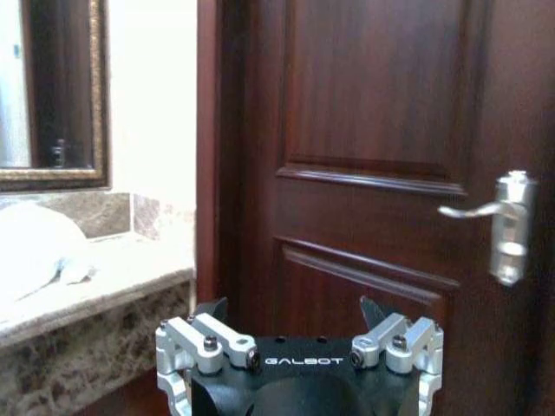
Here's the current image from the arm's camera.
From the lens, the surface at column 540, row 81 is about forty-five centimetres away.
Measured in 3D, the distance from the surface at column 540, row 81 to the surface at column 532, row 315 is twenty-nine centimetres.
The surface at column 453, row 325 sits fifty-five centimetres from the camera.
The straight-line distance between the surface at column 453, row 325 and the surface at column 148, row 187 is ninety-one centimetres.
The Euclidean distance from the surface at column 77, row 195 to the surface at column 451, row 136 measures one hundred centimetres.
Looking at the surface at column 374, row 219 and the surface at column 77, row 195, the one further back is the surface at column 77, row 195.
